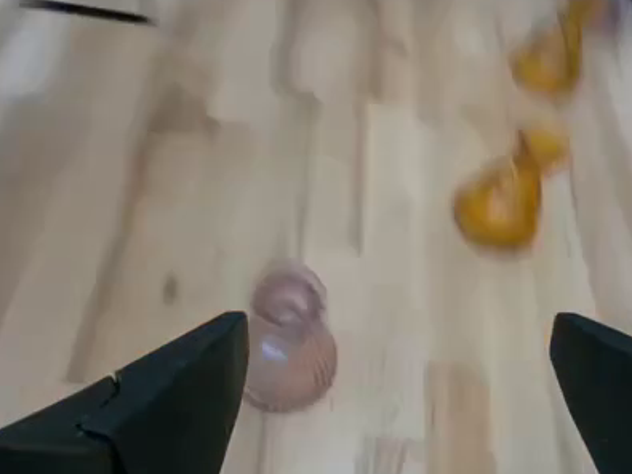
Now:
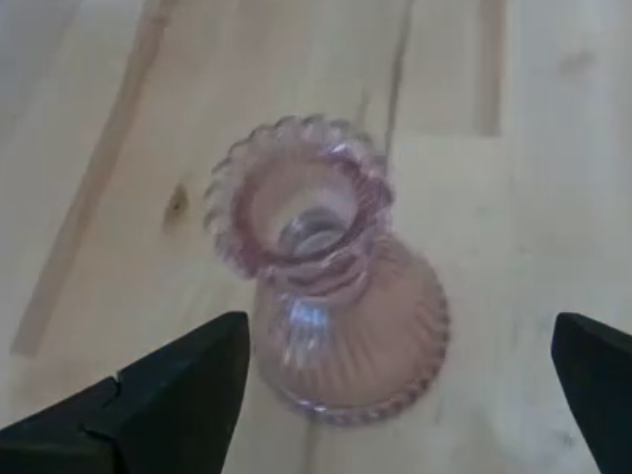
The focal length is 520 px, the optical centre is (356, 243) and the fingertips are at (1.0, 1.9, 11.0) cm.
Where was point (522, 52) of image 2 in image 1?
[374, 202]
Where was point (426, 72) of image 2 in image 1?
[321, 212]
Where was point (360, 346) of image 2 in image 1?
[295, 369]
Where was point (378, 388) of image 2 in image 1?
[303, 389]
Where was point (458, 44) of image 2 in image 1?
[338, 195]
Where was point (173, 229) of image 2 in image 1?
[171, 301]
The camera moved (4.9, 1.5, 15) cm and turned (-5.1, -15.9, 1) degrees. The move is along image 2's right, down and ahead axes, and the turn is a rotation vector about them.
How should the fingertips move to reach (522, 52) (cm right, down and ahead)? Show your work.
In image 1: (374, 202)
Lens distortion: small
With the camera's turn undone = (374, 202) rotated by (5.1, 15.9, -1) degrees = (524, 150)
Parallax in y = 150 - 52 = 98 px
Pixels from centre = 150 - 243 = -93 px
Depth = (focal length · move down - pixels from centre · move ahead) / parallax = (520 · 1.5 - (-93) · 15) / 98 = (780 - (-1395)) / 98 = 2175 / 98 = 22.2 cm
Right of the camera = (x - centre x) · depth / focal length = (522 - 356) · 22.2 / 520 = 7.1 cm
Down from the camera = (y - centre y) · depth / focal length = (52 - 243) · 22.2 / 520 = -8.2 cm
Offset = (right, down, depth) - fingertips = (7.1, -8.2, 22.2) - (1.0, 1.9, 11.0) = (6.1, -10.1, 11.2) cm
If I closed now, would that point be between the fingertips? no
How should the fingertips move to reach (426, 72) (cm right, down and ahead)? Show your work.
In image 1: (321, 212)
Lens distortion: small
With the camera's turn undone = (321, 212) rotated by (5.1, 15.9, -1) degrees = (466, 163)
Parallax in y = 163 - 72 = 91 px
Pixels from centre = 163 - 243 = -80 px
Depth = (focal length · move down - pixels from centre · move ahead) / parallax = (520 · 1.5 - (-80) · 15) / 91 = (780 - (-1200)) / 91 = 1980 / 91 = 21.8 cm
Right of the camera = (x - centre x) · depth / focal length = (426 - 356) · 21.8 / 520 = 2.9 cm
Down from the camera = (y - centre y) · depth / focal length = (72 - 243) · 21.8 / 520 = -7.2 cm
Offset = (right, down, depth) - fingertips = (2.9, -7.2, 21.8) - (1.0, 1.9, 11.0) = (1.9, -9.1, 10.8) cm
If I closed now, would that point be between the fingertips? no
